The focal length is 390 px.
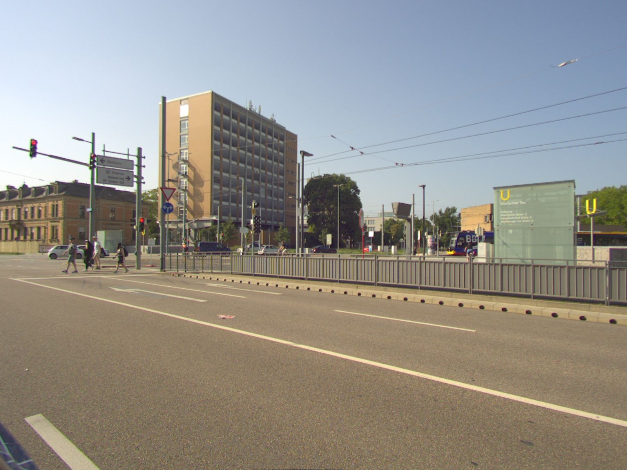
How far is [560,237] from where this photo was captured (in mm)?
18517

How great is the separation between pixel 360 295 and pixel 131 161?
661 inches

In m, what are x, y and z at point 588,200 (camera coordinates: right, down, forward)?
(18.53, -2.27, 26.90)

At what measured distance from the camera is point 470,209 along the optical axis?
6572cm

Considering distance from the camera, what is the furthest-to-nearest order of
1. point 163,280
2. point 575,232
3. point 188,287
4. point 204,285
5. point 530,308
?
point 575,232
point 163,280
point 204,285
point 188,287
point 530,308

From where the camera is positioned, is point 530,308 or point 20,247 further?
point 20,247

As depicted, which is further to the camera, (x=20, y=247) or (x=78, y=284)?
(x=20, y=247)

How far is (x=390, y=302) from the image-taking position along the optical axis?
424 inches

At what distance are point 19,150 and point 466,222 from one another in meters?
62.7

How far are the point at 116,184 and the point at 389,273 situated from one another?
666 inches

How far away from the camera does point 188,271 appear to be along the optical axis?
1859 cm

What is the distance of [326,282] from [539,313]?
6.44m

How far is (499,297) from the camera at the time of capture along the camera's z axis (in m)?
9.84

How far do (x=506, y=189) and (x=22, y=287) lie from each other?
20.8 metres

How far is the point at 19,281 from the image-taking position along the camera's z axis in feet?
46.5

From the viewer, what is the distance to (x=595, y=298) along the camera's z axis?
865cm

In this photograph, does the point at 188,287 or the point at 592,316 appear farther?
the point at 188,287

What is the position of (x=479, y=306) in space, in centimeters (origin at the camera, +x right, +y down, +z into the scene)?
(400, 169, 959)

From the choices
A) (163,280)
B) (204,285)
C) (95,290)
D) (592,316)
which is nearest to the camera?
(592,316)

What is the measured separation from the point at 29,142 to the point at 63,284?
9.02m

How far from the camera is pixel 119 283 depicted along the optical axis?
46.9 feet

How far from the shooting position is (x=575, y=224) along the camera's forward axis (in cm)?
1830

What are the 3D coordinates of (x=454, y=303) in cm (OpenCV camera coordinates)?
(356, 168, 1000)
